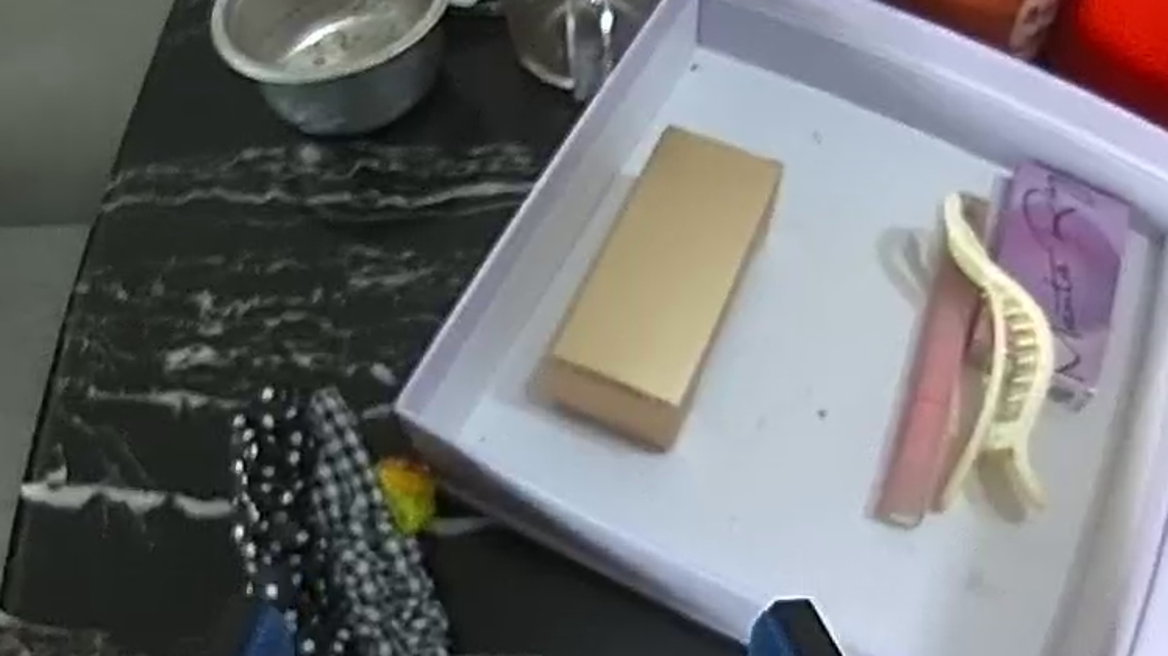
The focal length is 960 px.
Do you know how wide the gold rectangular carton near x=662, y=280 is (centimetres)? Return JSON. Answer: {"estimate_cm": 4.5}
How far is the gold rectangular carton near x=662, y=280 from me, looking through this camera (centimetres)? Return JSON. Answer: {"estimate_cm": 30.1}
